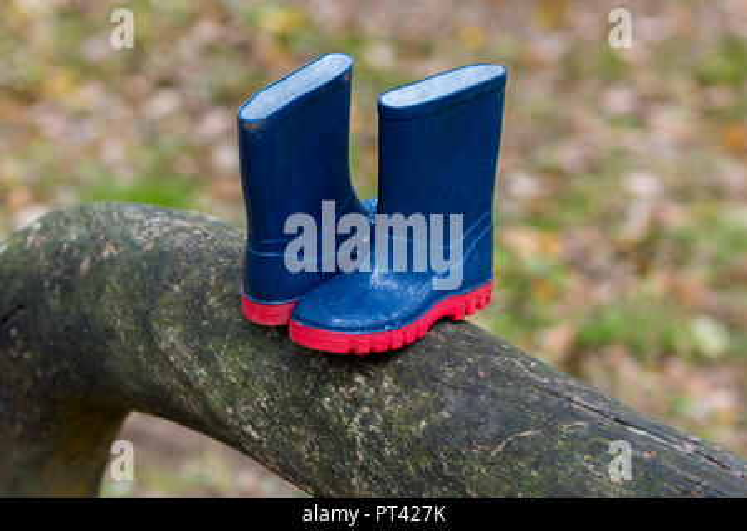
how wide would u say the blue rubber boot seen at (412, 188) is 8.3 centimeters, roughly.
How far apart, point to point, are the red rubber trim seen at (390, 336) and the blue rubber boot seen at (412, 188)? My estimate is 10.2 centimeters.
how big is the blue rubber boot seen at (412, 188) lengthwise Roughly 21.1 centimeters at its longest.
